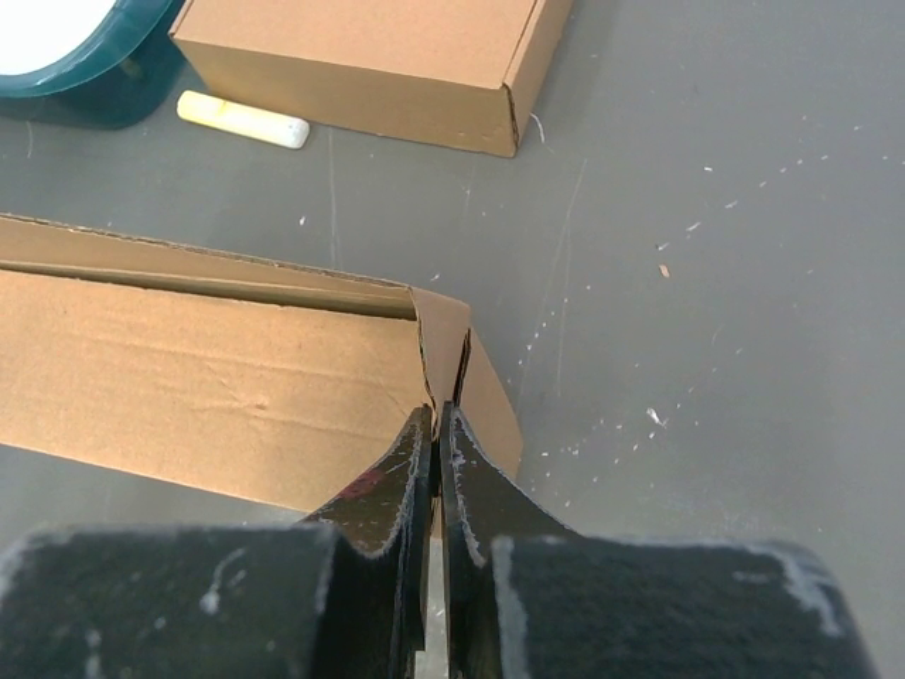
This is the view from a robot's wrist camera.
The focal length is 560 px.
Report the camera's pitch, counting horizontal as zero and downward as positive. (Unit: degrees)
69°
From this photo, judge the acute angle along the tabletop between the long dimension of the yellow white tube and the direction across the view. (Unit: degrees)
22°
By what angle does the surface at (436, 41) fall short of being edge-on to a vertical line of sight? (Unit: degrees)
90°
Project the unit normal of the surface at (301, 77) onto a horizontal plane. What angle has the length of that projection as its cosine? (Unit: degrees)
6°
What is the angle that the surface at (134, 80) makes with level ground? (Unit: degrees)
70°
